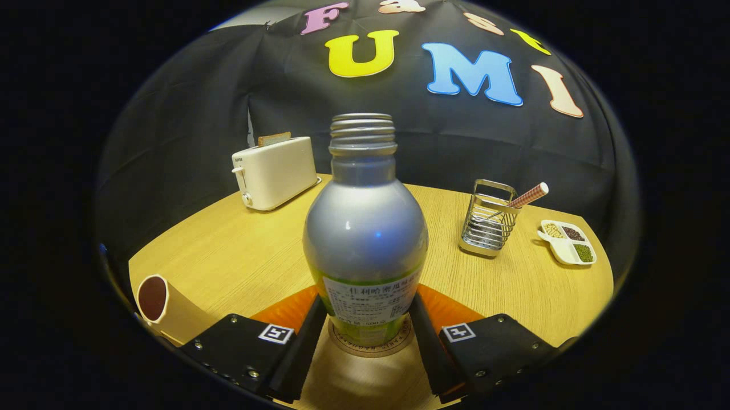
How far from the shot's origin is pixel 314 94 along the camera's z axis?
0.61m

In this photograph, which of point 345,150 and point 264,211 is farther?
point 264,211

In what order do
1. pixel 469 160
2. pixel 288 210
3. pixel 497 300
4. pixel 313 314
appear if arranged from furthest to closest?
pixel 469 160 → pixel 288 210 → pixel 497 300 → pixel 313 314

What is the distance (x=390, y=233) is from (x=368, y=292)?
3.5 cm

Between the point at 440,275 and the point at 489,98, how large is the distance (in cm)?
57.6

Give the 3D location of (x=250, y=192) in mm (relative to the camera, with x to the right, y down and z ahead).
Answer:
(-289, -57, 388)

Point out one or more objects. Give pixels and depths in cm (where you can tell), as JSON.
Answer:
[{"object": "bottle", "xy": [365, 240], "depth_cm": 7.2}, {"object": "round coaster", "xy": [371, 352]}, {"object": "counter", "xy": [240, 255], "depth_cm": 27.4}]

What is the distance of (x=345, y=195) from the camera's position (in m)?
0.08

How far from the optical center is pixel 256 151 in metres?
0.34

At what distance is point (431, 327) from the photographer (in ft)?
0.26

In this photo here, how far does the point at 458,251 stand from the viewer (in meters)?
0.25

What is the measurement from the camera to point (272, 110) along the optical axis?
73.5 cm

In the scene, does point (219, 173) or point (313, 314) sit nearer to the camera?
point (313, 314)

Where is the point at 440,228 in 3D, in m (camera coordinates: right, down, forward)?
(0.126, 0.033, 0.310)

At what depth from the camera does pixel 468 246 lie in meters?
0.24

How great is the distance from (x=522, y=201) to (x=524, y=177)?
0.39 meters

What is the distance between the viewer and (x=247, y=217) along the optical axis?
0.41m

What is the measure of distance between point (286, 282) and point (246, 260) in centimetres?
10.7
